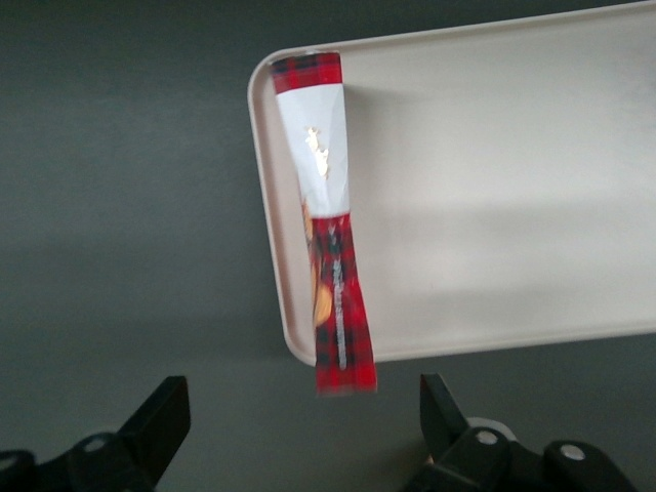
fingertips to the tray near (502,137): Right 15 centimeters, up 12 centimeters and forward 18 centimeters
